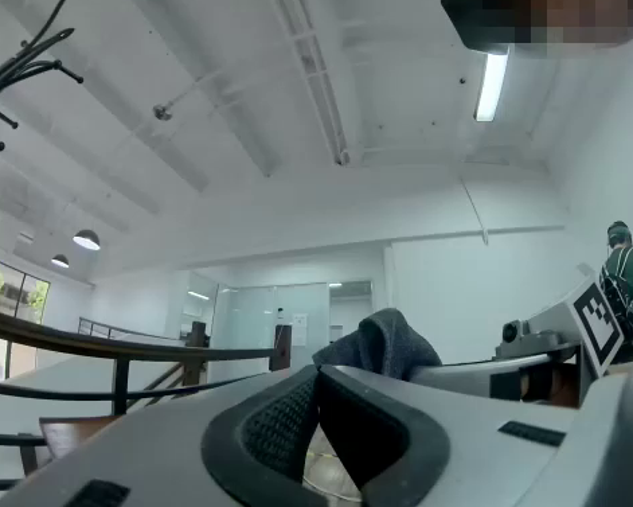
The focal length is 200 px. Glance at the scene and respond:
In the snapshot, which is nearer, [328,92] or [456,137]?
[328,92]

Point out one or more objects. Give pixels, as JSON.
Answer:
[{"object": "distant person", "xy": [629, 279]}]

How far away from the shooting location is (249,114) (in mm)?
2990

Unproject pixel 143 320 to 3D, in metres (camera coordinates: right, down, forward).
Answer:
(-4.007, 1.472, 3.685)

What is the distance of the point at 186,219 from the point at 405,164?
4.803 meters

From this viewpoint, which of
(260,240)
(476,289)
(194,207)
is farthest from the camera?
(194,207)

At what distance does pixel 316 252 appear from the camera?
11.005 feet

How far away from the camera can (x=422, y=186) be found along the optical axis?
3.226m

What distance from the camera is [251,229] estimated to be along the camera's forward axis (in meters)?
3.648

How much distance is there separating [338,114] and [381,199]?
152.1 cm

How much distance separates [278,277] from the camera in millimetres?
5264

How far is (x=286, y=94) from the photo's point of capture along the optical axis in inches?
106.80

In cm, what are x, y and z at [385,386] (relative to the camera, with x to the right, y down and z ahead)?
(3.1, 6.0, 7.8)

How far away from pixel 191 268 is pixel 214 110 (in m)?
3.038

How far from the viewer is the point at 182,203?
4474 mm

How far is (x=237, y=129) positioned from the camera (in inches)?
120.12

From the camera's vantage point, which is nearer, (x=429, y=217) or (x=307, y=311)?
(x=429, y=217)

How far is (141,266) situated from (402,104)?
637.4 centimetres
